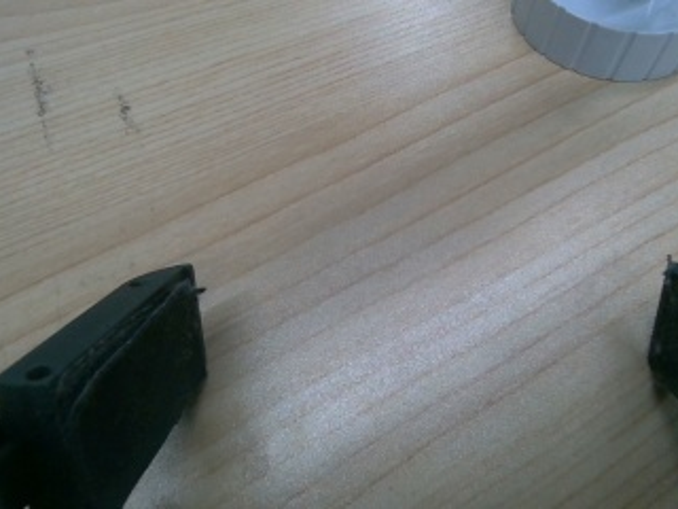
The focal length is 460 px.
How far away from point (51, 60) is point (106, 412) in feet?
0.414

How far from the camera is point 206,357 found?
0.325ft

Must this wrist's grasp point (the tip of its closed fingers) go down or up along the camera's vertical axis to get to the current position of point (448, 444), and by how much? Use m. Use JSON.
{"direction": "down", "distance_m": 0.029}

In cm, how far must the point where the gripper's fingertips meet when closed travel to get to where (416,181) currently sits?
2.6

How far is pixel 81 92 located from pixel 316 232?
84mm

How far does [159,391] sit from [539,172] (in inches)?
3.83

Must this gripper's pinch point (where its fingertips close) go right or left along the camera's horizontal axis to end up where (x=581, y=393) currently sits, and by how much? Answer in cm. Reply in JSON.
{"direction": "right", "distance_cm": 3.0}

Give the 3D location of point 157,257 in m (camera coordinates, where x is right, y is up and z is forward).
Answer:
(-0.042, -0.001, 0.111)

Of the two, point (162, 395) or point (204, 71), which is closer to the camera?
point (162, 395)

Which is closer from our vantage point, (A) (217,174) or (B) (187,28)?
(A) (217,174)

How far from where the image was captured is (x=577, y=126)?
0.119m

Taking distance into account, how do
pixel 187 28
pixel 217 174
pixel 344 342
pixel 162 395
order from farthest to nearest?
pixel 187 28 → pixel 217 174 → pixel 344 342 → pixel 162 395

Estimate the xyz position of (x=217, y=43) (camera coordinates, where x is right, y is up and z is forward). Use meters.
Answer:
(-0.037, 0.064, 0.143)

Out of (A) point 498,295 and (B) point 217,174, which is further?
(B) point 217,174

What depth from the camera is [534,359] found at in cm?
9.3

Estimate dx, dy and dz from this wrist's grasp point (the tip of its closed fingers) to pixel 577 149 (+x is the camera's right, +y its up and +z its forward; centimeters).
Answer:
(4.3, 3.5, 0.3)

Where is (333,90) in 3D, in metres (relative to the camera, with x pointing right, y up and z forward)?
(-0.001, 0.047, 0.131)

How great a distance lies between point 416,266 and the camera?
0.344 ft

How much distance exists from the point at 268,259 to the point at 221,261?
0.036 ft

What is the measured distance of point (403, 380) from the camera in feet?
0.307

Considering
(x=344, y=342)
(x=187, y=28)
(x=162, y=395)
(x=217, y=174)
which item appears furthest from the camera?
(x=187, y=28)

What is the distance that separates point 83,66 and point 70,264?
6.6 cm

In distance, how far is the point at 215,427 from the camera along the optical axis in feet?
0.306

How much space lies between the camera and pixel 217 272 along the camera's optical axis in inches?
4.27

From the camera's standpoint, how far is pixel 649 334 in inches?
3.66

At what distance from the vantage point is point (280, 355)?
0.098 m
